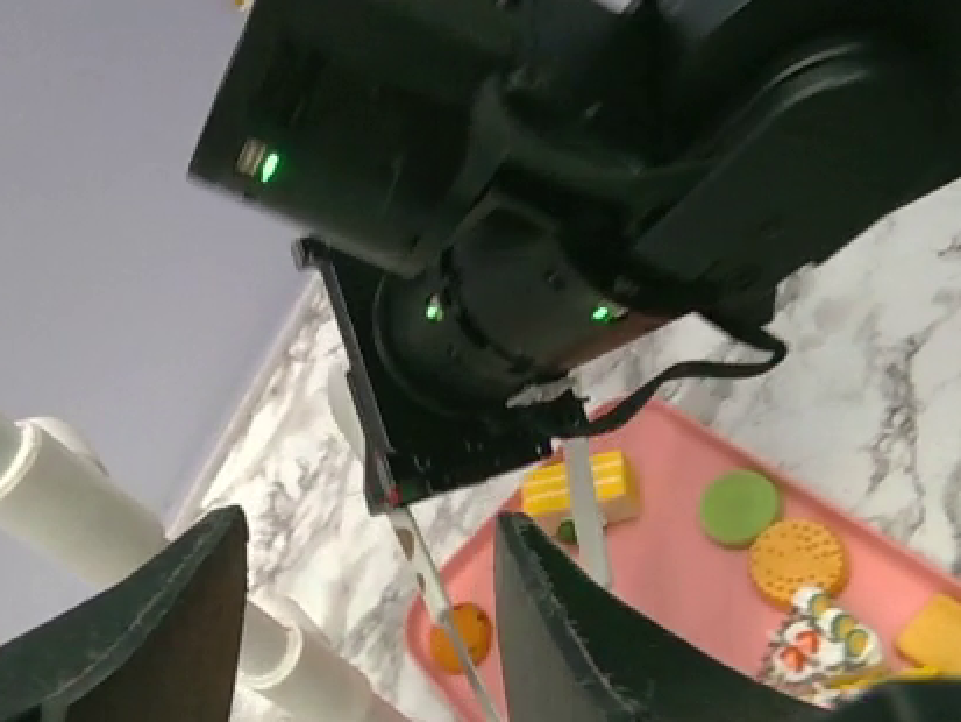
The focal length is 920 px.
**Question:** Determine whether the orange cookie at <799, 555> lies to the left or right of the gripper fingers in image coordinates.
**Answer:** right

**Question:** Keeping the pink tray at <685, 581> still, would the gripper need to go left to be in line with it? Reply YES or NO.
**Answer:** NO

